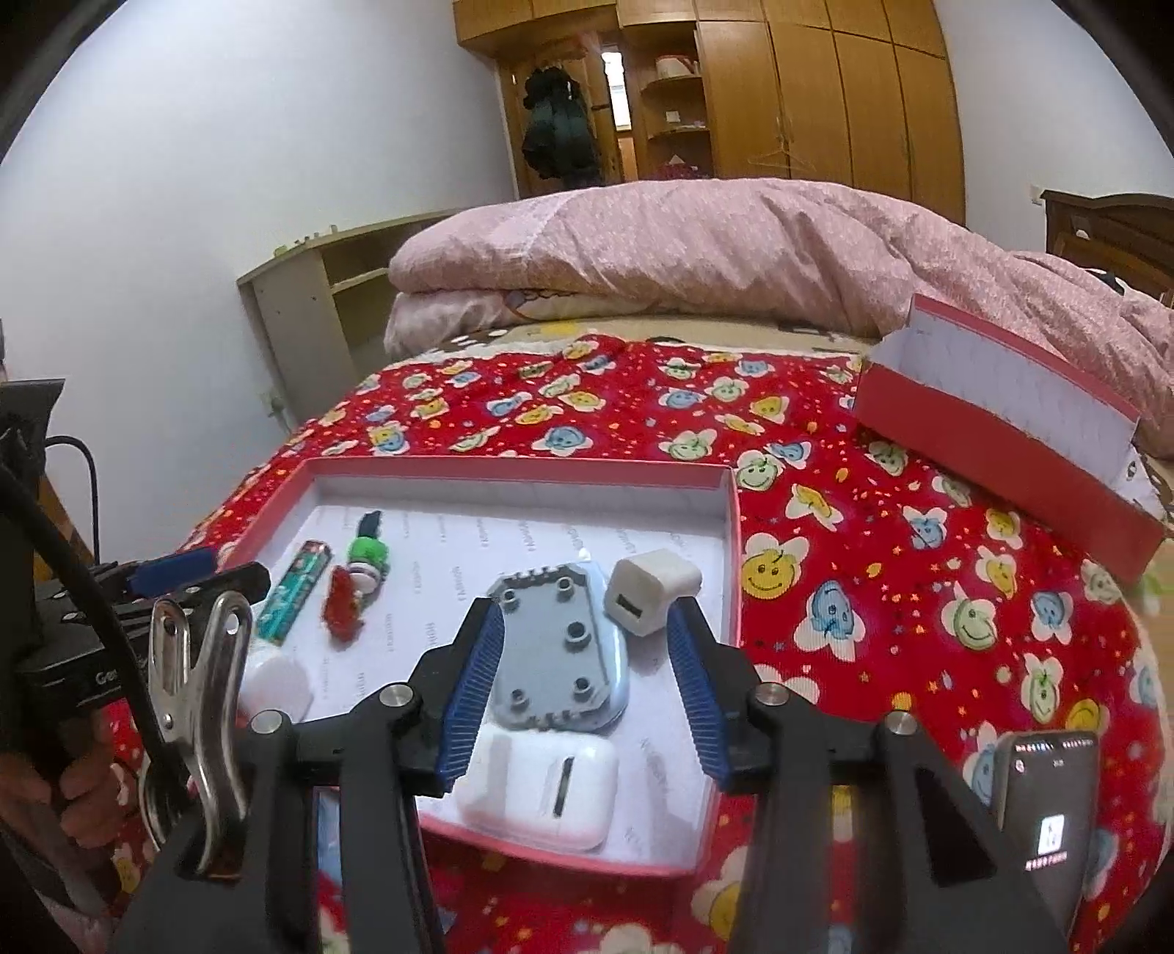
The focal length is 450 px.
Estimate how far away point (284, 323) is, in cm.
112.9
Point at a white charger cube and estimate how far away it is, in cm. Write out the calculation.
Pixel: (650, 591)
Edges: (614, 621), (680, 556)
Span in the image = sqrt((680 - 614)**2 + (621 - 556)**2) = 93 px
True span ~ 3.6 cm
Distance = focal length * true span / span in the image = 450 * 3.6 / 93 = 17.4 cm
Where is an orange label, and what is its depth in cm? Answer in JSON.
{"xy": [276, 682], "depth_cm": 15.4}
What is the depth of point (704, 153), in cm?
221.1
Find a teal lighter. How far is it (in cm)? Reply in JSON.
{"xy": [293, 587], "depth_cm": 21.8}
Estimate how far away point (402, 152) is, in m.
1.61
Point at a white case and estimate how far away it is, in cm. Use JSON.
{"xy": [544, 789], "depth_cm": 12.4}
